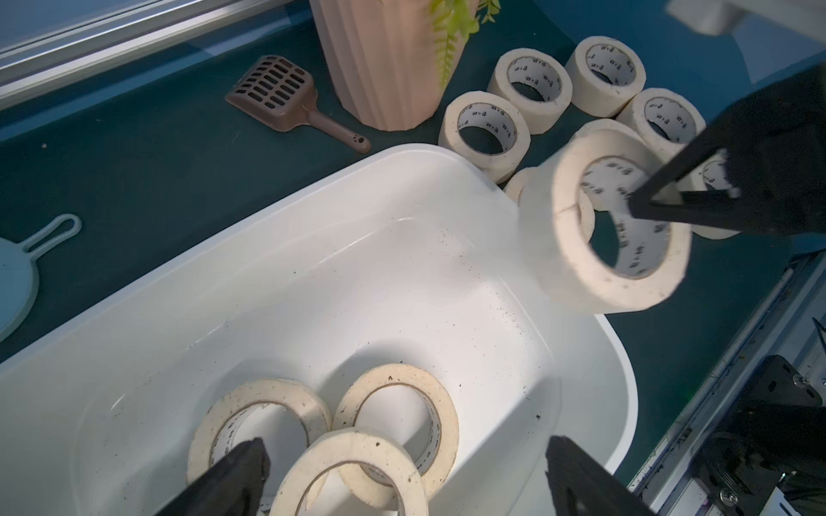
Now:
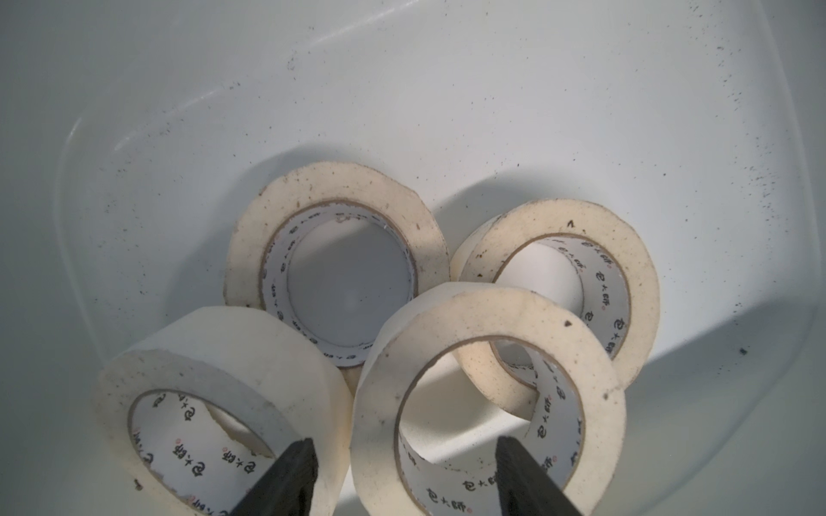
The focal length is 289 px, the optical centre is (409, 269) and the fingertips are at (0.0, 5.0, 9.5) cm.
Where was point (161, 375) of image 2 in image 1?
out of view
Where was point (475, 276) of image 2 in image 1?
[342, 424]
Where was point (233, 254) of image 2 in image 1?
[192, 454]
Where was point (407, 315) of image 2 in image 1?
[294, 464]
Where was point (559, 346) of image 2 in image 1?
[376, 458]
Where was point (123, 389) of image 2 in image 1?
out of view
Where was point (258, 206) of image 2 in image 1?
[207, 419]
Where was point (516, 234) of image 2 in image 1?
[361, 393]
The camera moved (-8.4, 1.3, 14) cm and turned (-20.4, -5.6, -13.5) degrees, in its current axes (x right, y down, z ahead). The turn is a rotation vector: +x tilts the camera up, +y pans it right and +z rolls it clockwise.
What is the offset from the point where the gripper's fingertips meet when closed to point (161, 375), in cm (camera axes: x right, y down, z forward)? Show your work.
Same point in image 1: out of view, so can't triangulate
Estimated depth ≈ 11.1 cm
Right of the camera ≈ -9.5 cm
Down from the camera ≈ 3.8 cm
From the fingertips = (right, down, depth) − fingertips = (-9.5, 3.8, 11.1) − (0.0, 5.0, 9.5) = (-9.5, -1.2, 1.6) cm
Between the fingers? no
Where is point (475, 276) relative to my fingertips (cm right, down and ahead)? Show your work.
Same point in image 1: (342, 424)
Lens distortion: small
With the camera's turn undone = (342, 424) rotated by (20.4, 5.6, 13.5) degrees = (358, 294)
Parallax in x = 358 − 475 = -117 px
Pixels from centre = 358 − 409 = -51 px
Depth = (focal length × move right − pixels from centre × move ahead) ÷ parallax = (289 × (-8.4) − (-51) × 14) ÷ (-117) = (-2427.6 − (-714)) ÷ (-117) = -1713.6 ÷ (-117) = 14.6 cm
Right of the camera = (x − centre x) × depth ÷ focal length = (475 − 409) × 14.6 ÷ 289 = 3.3 cm
Down from the camera = (y − centre y) × depth ÷ focal length = (276 − 269) × 14.6 ÷ 289 = 0.4 cm
From the fingertips = (right, down, depth) − fingertips = (3.3, 0.4, 14.6) − (0.0, 5.0, 9.5) = (3.3, -4.6, 5.1) cm
Between the fingers? no
